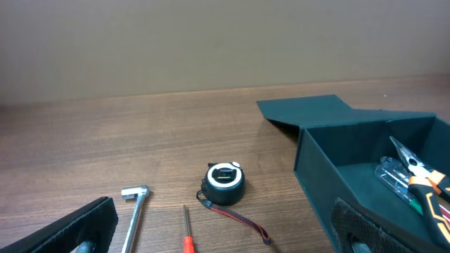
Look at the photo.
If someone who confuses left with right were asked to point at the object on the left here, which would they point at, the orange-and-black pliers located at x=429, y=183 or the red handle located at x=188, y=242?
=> The orange-and-black pliers.
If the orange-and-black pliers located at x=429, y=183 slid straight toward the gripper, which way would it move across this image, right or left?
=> Left.
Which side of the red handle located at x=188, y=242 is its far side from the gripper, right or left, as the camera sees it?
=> Left.
